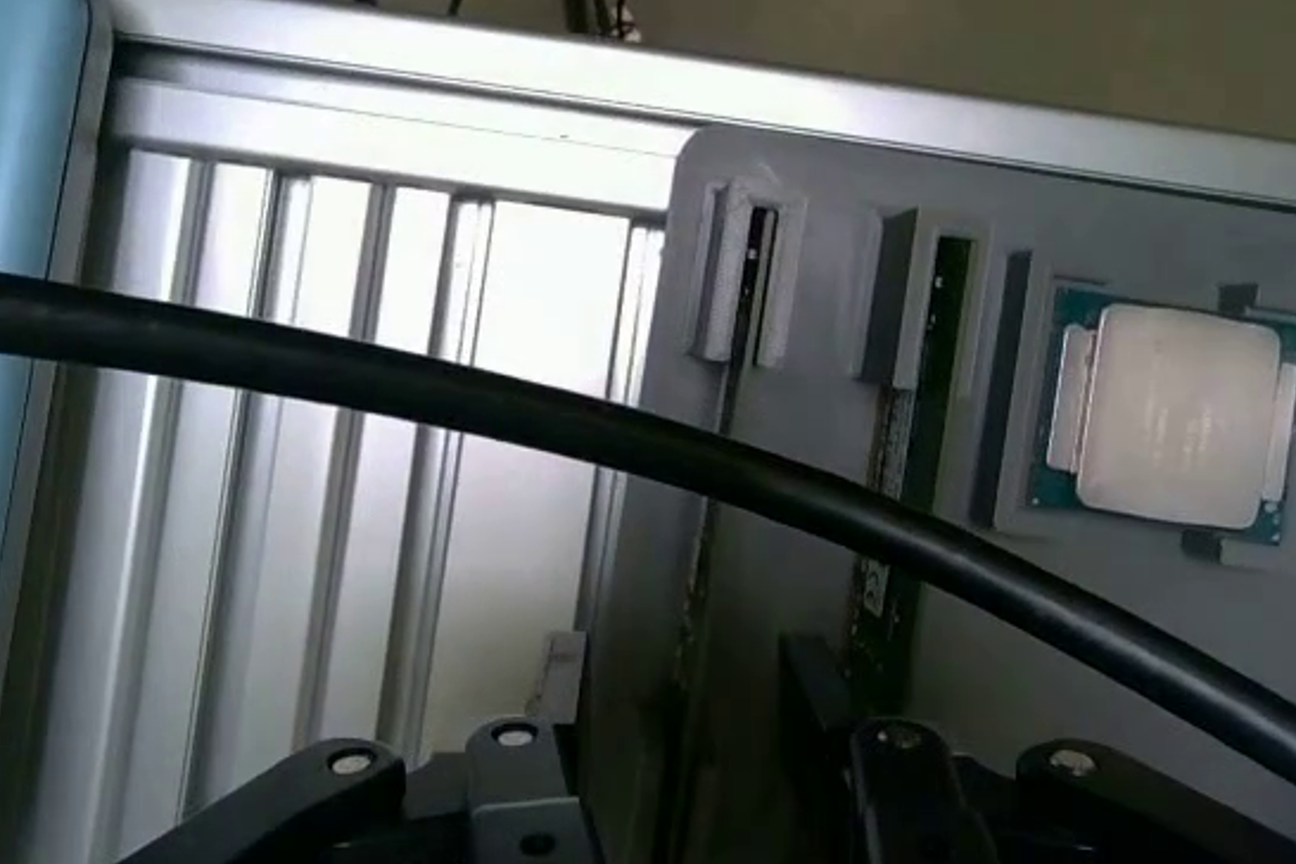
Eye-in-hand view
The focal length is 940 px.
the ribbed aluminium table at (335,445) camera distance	0.21 m
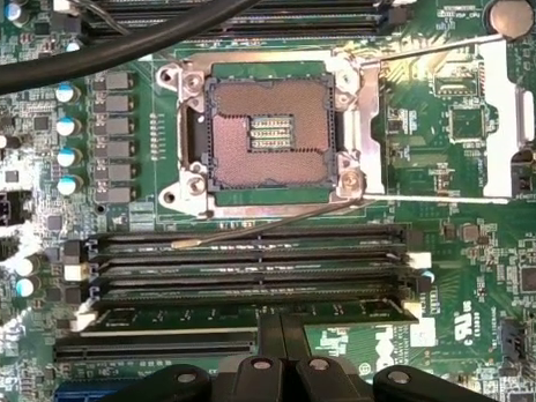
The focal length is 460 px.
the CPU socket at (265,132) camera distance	0.21 m
